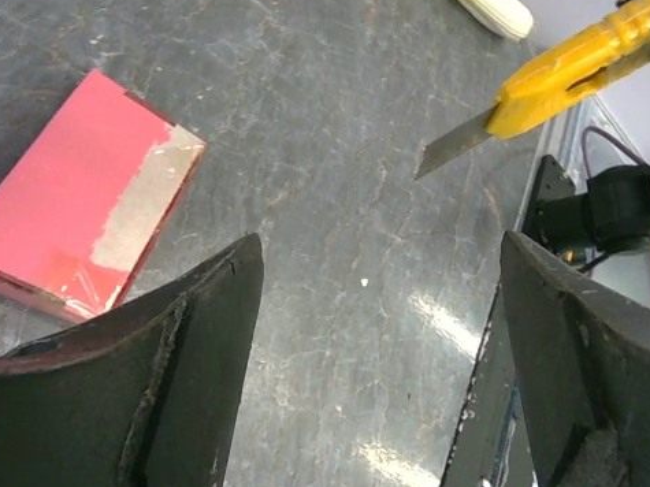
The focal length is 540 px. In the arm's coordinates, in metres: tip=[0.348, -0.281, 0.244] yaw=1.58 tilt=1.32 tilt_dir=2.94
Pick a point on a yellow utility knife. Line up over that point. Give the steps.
Yellow utility knife: pixel (645, 32)
Spot straight below the gripper: (134, 324)
Error right in the picture ≈ 0.002 m
Error up in the picture ≈ 0.026 m
Picture right, in the arm's axes = (cos(yaw), sin(yaw)) = (cos(1.58), sin(1.58)) = (-0.009, 1.000)
Picture up, in the arm's axes = (-sin(yaw), cos(yaw)) = (-1.000, -0.009)
Move = error right × picture right + error up × picture up = 0.002 × (-0.009, 1.000) + 0.026 × (-1.000, -0.009) = (-0.026, 0.002) m
Target = tip + move = (0.348, -0.281) + (-0.026, 0.002) = (0.322, -0.279) m
Distance to move = √((-0.026)² + 0.002²) = 0.026 m
Lined up to begin with (within 0.02 m)? 0.026 ≥ 0.02, so no
